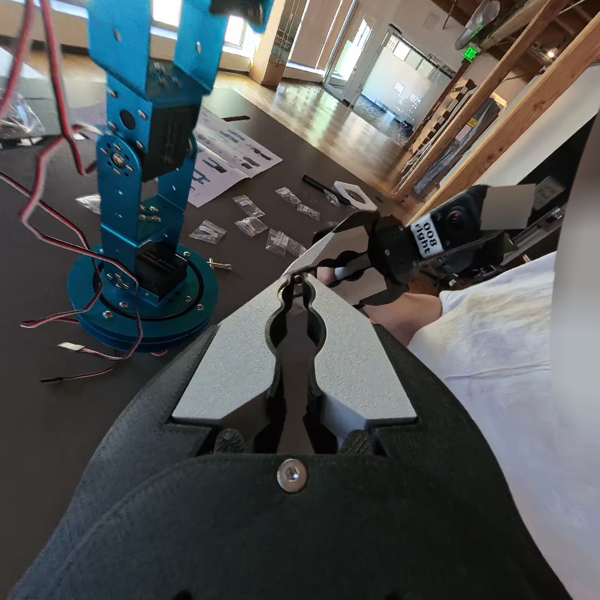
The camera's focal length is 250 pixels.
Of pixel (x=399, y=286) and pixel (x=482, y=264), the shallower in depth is pixel (x=399, y=286).
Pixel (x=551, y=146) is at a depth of 3867 mm.
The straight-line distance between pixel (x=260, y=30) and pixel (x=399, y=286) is 212 mm.
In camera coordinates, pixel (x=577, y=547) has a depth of 150 mm.
